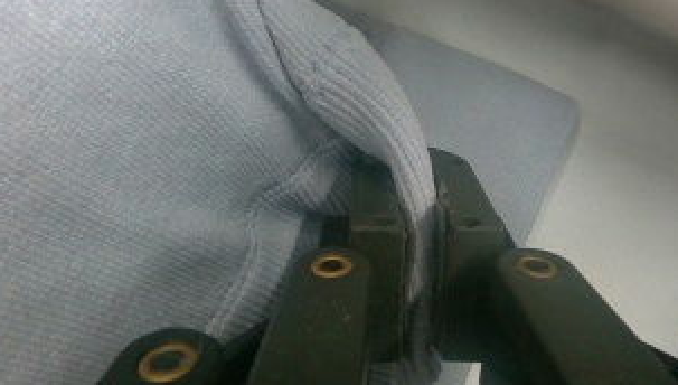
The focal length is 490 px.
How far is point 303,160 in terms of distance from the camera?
0.114 meters

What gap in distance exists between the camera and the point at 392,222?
84mm

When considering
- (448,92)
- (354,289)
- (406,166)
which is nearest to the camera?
(354,289)

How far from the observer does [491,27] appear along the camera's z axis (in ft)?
0.501

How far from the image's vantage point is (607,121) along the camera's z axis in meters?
0.143

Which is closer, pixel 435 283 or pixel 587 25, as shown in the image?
pixel 435 283

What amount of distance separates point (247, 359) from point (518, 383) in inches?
1.47

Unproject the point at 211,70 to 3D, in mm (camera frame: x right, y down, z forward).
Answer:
(-28, -27, 107)

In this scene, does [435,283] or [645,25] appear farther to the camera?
[645,25]

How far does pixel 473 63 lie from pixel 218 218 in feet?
0.285

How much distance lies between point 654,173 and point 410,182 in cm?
9.1

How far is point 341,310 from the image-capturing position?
65 mm

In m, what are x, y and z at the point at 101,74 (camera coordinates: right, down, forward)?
(-0.050, -0.025, 0.103)

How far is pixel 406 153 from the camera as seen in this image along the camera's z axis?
0.094 m

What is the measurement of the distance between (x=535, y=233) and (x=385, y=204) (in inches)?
2.51

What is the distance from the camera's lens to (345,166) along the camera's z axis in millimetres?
110

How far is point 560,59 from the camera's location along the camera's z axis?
0.490 ft
